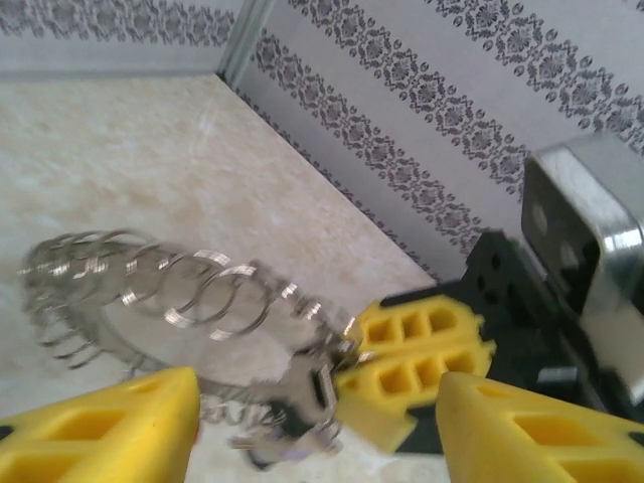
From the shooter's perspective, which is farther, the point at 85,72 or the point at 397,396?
the point at 85,72

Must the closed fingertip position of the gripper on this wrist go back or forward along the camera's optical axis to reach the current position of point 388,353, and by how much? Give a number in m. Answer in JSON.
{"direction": "forward", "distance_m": 0.054}

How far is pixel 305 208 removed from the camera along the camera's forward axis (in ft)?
2.049

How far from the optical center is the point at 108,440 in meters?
0.061

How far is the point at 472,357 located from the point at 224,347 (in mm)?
300

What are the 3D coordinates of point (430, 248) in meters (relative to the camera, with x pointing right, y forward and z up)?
(0.216, 0.746, -0.006)

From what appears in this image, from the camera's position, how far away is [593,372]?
136 mm

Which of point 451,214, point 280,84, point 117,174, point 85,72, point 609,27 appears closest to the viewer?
point 117,174

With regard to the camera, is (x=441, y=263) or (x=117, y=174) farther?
(x=441, y=263)

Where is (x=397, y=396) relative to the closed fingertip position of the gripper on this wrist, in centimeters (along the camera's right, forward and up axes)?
(2.8, 4.3, -1.8)

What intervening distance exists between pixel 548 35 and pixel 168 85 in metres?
0.581

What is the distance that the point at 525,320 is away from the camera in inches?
5.93

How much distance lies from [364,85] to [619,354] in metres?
0.666

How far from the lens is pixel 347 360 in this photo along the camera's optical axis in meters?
0.148

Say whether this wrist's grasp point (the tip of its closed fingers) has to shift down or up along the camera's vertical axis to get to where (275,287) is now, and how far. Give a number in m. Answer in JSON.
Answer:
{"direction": "up", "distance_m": 0.022}

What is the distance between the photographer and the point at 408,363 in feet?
0.468

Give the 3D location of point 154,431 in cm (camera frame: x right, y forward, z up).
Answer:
(-2.9, 7.0, -3.3)

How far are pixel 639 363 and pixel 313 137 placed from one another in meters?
0.727

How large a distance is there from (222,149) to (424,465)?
0.504 metres

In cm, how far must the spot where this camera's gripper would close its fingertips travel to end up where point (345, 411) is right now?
6.3

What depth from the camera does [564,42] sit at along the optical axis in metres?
0.542

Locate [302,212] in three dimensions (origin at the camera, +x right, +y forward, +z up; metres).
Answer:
(-0.020, 0.613, 0.049)

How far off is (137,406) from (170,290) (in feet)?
0.157

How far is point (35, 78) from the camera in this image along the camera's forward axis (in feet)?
1.663

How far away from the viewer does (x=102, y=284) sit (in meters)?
0.117

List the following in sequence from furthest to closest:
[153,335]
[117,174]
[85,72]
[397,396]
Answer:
1. [85,72]
2. [117,174]
3. [153,335]
4. [397,396]

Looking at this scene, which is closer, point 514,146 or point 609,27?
point 609,27
